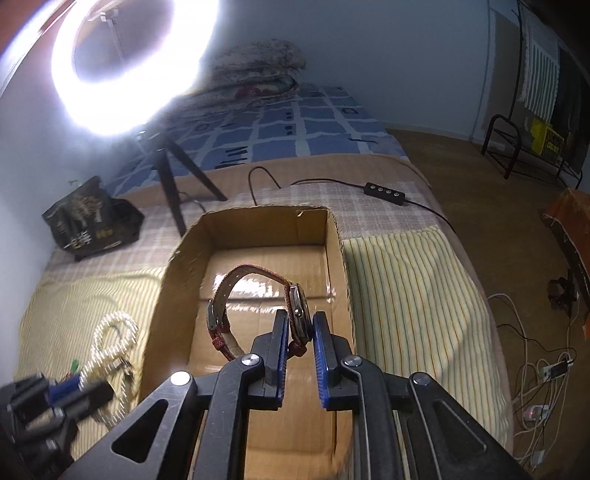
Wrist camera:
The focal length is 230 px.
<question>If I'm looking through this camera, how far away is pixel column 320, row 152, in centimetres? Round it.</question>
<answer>Estimated at 49 cm.</answer>
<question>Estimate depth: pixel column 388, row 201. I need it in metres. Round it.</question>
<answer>0.34 m.</answer>
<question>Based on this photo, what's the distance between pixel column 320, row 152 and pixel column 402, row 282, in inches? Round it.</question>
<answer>Looks like 15 in.</answer>
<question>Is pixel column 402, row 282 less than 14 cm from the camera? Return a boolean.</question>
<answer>false</answer>
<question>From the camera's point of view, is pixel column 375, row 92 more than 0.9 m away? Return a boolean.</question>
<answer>true</answer>
